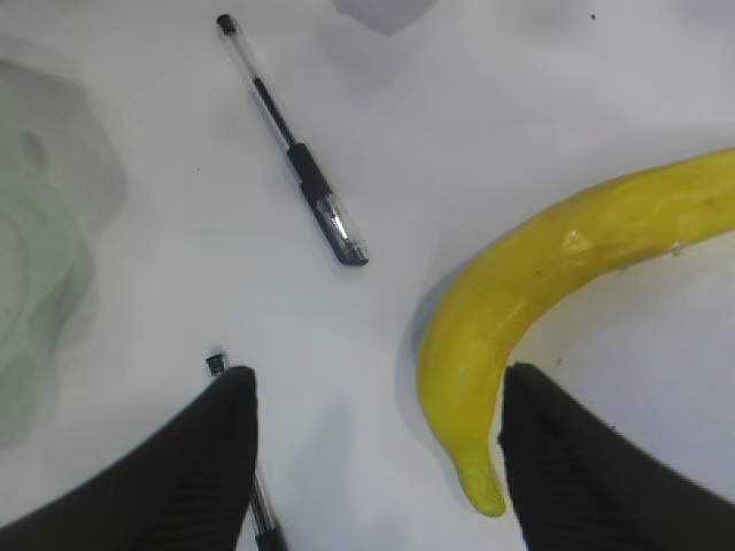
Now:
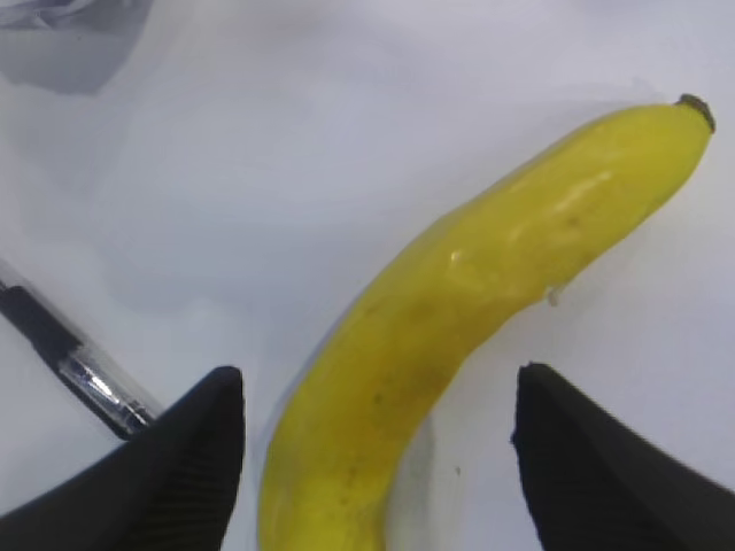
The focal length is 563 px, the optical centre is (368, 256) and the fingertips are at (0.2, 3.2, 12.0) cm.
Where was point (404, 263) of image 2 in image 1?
[581, 199]
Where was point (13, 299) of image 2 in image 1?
[297, 150]
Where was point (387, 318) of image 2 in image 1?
[560, 225]
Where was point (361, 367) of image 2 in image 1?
[533, 250]
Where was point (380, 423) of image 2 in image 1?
[534, 289]
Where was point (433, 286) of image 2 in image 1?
[599, 215]
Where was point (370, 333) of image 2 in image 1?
[546, 232]
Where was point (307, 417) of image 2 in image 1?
[488, 265]
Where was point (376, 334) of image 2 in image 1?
[550, 233]
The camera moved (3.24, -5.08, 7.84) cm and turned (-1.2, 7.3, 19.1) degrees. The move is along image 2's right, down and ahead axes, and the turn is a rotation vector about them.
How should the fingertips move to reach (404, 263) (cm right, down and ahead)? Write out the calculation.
Match in image 1: (581, 199)
Lens distortion: small
Without the rotation = (581, 199) rotated by (1.2, -7.3, -19.1) degrees = (473, 137)
Disparity in y = 137 - 263 = -126 px
Pixels from centre = 137 - 256 = -119 px
Depth = (focal length · move down - pixels from centre · move ahead) / disparity = (563 · (-5.08) - (-119) · 7.84) / (-126) = (-2860.04 - (-932.96)) / (-126) = -1927.08 / (-126) = 15.3 cm
Right of the camera = (x - centre x) · depth / focal length = (404 - 368) · 15.3 / 563 = 1.0 cm
Down from the camera = (y - centre y) · depth / focal length = (263 - 256) · 15.3 / 563 = 0.2 cm
From the fingertips = (right, down, depth) - fingertips = (1.0, 0.2, 15.3) - (0.2, 3.2, 12.0) = (0.8, -3.0, 3.3) cm
Is that point where the fingertips would close? no
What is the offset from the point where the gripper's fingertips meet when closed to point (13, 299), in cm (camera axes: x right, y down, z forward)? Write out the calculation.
Match in image 1: (297, 150)
Lens distortion: small
Without the rotation = (297, 150) rotated by (1.2, -7.3, -19.1) degrees = (189, 177)
Disparity in x = 189 - 13 = 176 px
Pixels from centre = 189 - 368 = -179 px
Depth = (focal length · move right - pixels from centre · move ahead) / disparity = (563 · 3.24 - (-179) · 7.84) / 176 = (1824.12 - (-1403.36)) / 176 = 3227.48 / 176 = 18.3 cm
Right of the camera = (x - centre x) · depth / focal length = (13 - 368) · 18.3 / 563 = -11.5 cm
Down from the camera = (y - centre y) · depth / focal length = (299 - 256) · 18.3 / 563 = 1.4 cm
From the fingertips = (right, down, depth) - fingertips = (-11.5, 1.4, 18.3) - (0.2, 3.2, 12.0) = (-11.7, -1.8, 6.3) cm
Is that point where the fingertips would close? no
